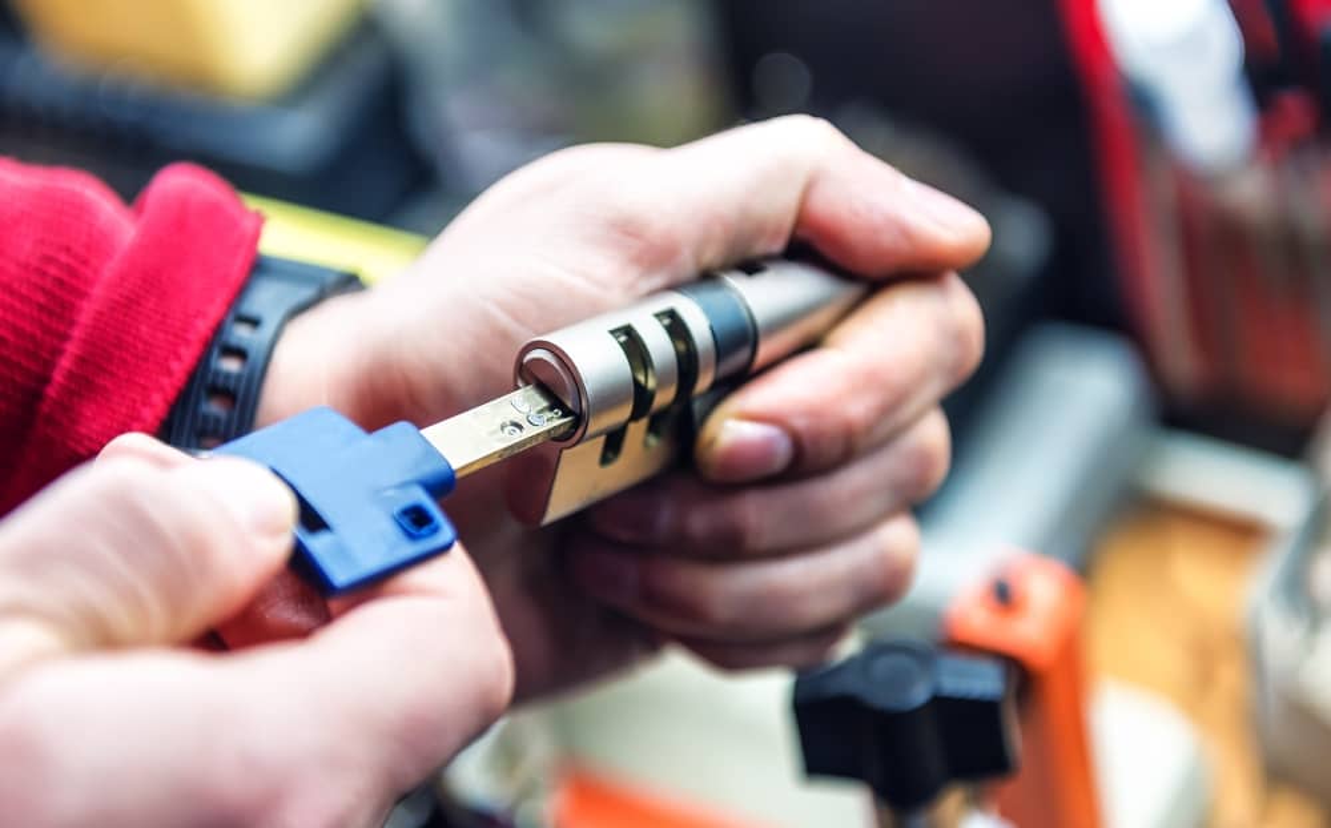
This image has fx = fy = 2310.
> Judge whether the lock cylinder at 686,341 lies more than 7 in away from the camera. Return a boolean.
True
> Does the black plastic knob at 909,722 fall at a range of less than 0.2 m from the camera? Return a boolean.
False
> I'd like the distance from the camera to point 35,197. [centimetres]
Somewhere near 41.2 cm.
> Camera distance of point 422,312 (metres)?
About 0.435 m from the camera.
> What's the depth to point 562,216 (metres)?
0.435 m, roughly.
